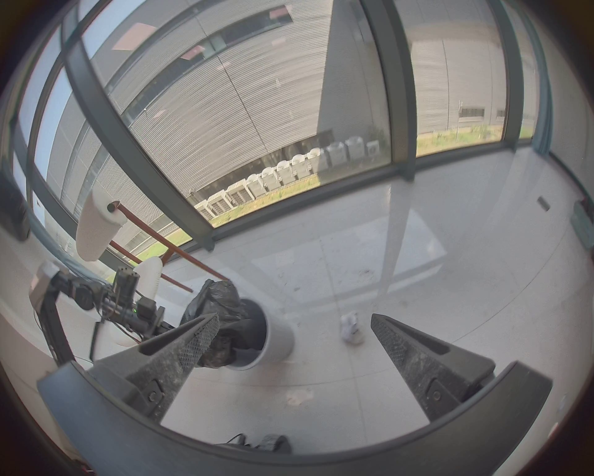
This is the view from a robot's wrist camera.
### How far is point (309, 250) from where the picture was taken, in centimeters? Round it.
Estimated at 82 cm.

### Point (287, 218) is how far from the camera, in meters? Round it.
Approximately 1.04 m.

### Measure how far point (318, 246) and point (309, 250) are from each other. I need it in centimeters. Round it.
The distance is about 5 cm.

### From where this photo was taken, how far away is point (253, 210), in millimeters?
1127 mm.

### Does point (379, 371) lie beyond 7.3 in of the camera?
Yes

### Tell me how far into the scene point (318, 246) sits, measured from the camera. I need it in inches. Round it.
About 32 in from the camera.

